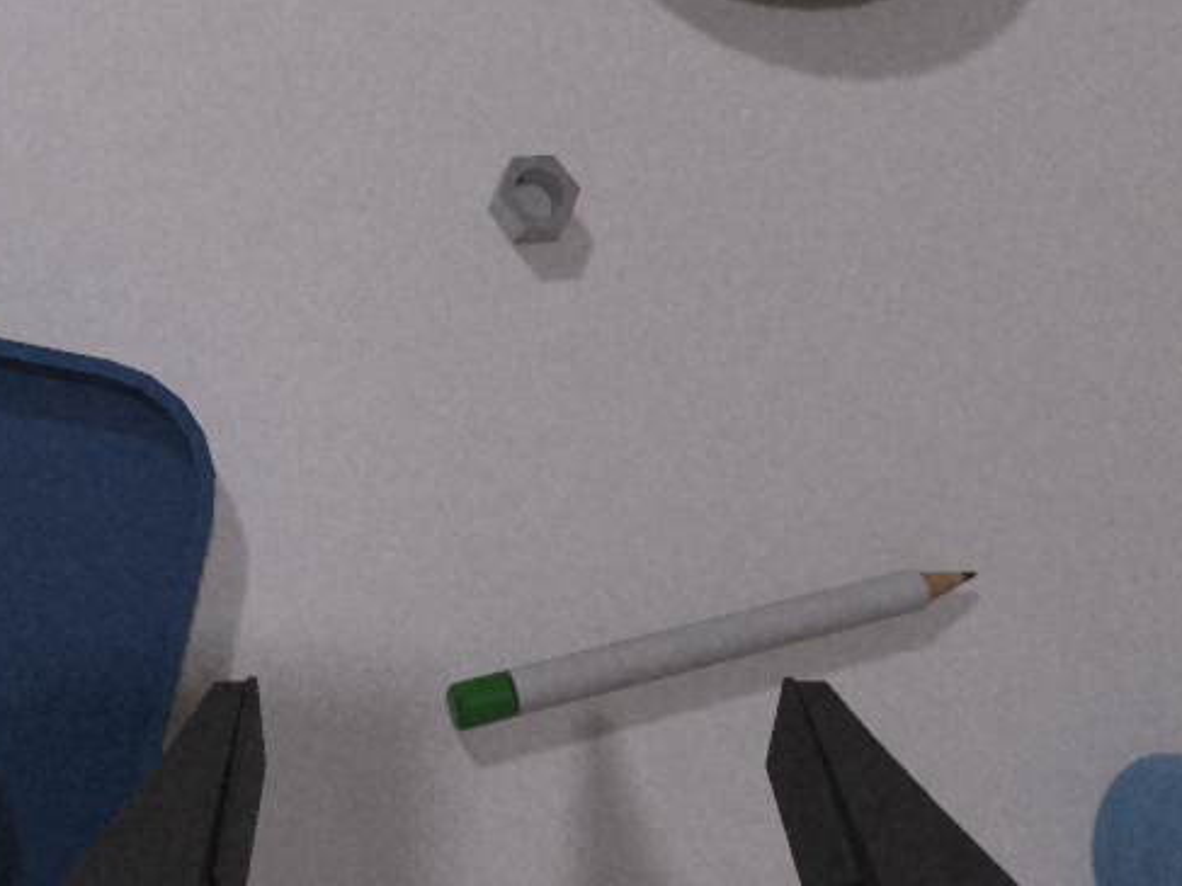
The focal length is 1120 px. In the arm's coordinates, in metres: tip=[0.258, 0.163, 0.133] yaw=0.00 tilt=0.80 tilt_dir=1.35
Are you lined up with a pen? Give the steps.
Pen: at (692, 646)
Spot straight below the gripper: (393, 680)
Offset right in the picture ≈ 0.057 m
Offset up in the picture ≈ 0.007 m
Picture right, in the arm's axes = (cos(yaw), sin(yaw)) = (cos(0.00), sin(0.00)) = (1.000, 0.000)
Picture up, in the arm's axes = (-sin(yaw), cos(yaw)) = (0.000, 1.000)
Move = offset right * picture right + offset up * picture up = 0.057 * (1.000, 0.000) + 0.007 * (0.000, 1.000) = (0.057, 0.007) m
New position = tip + move = (0.258, 0.163) + (0.057, 0.007) = (0.315, 0.170) m
Distance to move = sqrt(0.057^2 + 0.007^2) = 0.057 m
Lined up (within 0.02 m)? 0.057 >= 0.02, so no
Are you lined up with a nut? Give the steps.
Nut: at (549, 183)
Spot straight below the gripper: (393, 680)
Offset right in the picture ≈ 0.031 m
Offset up in the picture ≈ 0.102 m
Picture right, in the arm's axes = (cos(yaw), sin(yaw)) = (cos(0.00), sin(0.00)) = (1.000, 0.000)
Picture up, in the arm's axes = (-sin(yaw), cos(yaw)) = (0.000, 1.000)
Move = offset right * picture right + offset up * picture up = 0.031 * (1.000, 0.000) + 0.102 * (0.000, 1.000) = (0.031, 0.102) m
New position = tip + move = (0.258, 0.163) + (0.031, 0.102) = (0.289, 0.265) m
Distance to move = sqrt(0.031^2 + 0.102^2) = 0.107 m
Lined up (within 0.02 m)? 0.107 >= 0.02, so no
